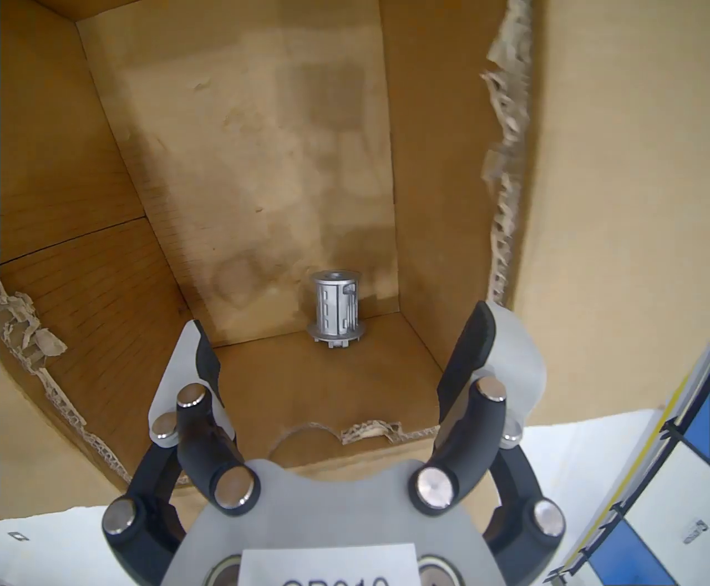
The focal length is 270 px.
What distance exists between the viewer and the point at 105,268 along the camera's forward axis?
0.174 metres

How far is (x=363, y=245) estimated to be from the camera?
0.264m

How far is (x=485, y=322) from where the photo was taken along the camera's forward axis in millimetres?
89

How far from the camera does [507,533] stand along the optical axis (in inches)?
2.52

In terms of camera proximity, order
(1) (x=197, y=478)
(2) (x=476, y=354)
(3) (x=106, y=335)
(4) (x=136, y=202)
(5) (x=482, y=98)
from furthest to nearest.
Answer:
(4) (x=136, y=202), (3) (x=106, y=335), (5) (x=482, y=98), (2) (x=476, y=354), (1) (x=197, y=478)

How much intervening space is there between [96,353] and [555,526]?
222 mm

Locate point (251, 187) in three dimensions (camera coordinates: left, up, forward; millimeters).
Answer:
(81, 89, 228)

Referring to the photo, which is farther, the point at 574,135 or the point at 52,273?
the point at 52,273

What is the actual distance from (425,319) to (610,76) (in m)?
0.182

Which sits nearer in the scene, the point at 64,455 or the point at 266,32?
the point at 64,455

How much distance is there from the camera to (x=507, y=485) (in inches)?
2.96

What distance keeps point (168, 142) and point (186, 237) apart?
7.7 cm

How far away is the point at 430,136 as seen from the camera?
16.3 centimetres

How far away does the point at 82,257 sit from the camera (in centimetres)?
15.7

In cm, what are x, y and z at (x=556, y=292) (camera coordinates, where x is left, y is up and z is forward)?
(-9.9, 0.0, 12.2)

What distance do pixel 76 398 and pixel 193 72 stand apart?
0.744ft

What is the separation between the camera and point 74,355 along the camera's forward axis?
140 millimetres

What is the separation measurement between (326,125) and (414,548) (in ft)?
0.819

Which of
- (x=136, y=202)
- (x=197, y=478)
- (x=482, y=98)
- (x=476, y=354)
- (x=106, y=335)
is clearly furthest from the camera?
(x=136, y=202)

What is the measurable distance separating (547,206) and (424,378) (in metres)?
0.150

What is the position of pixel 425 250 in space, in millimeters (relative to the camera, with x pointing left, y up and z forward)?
(-61, 31, 206)

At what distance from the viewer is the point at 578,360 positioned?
13.9 cm
